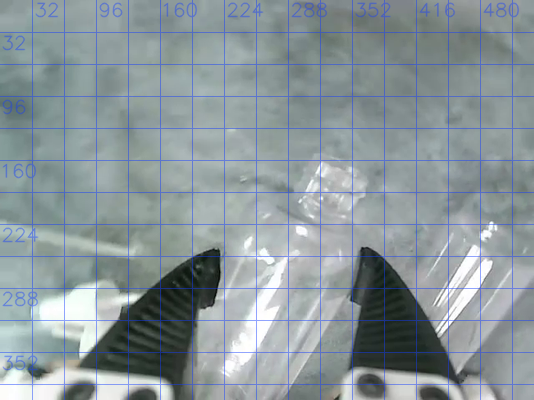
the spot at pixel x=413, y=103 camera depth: 163 millimetres
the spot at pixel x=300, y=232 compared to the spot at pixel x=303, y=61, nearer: The spot at pixel x=303, y=61
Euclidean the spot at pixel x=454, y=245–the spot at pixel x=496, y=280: 35 millimetres
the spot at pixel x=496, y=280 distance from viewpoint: 206 millimetres
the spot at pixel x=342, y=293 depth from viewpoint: 200 millimetres
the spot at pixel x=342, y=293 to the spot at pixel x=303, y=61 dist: 118 millimetres
